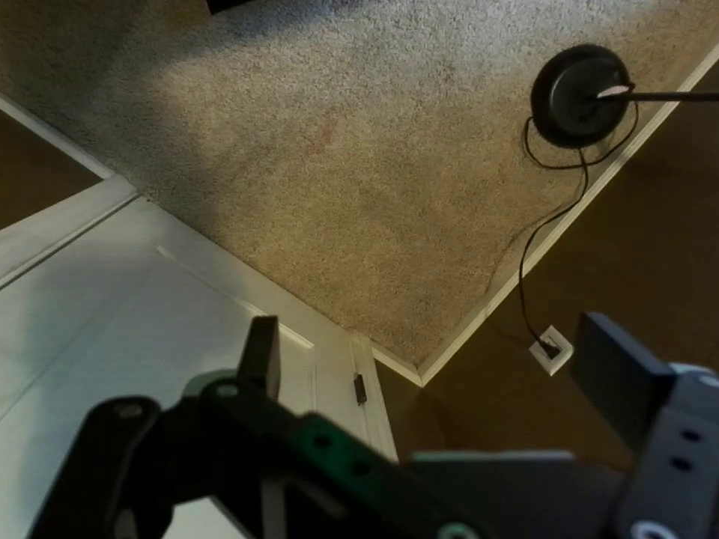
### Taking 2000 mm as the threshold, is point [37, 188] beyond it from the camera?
nope

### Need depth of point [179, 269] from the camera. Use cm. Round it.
That's 104 cm.

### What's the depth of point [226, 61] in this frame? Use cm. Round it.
I'd say 116 cm.

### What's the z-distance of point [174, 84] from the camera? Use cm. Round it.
Roughly 118 cm.

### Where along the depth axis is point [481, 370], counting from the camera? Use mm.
I'd estimate 1267 mm.

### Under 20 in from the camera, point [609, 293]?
nope

